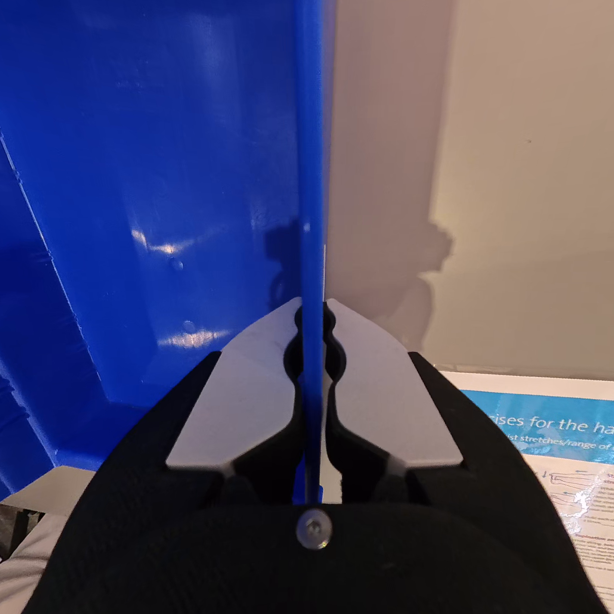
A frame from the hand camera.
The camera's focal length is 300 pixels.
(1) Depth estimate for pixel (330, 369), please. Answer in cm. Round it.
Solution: approximately 10 cm
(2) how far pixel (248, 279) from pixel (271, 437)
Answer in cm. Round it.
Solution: approximately 12 cm
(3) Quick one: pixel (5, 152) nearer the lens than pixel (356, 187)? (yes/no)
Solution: no
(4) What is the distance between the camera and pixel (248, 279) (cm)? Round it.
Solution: approximately 18 cm
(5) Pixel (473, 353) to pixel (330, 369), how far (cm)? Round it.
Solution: approximately 11 cm
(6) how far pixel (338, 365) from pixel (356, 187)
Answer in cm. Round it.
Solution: approximately 10 cm
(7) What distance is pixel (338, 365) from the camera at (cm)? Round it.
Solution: approximately 10 cm
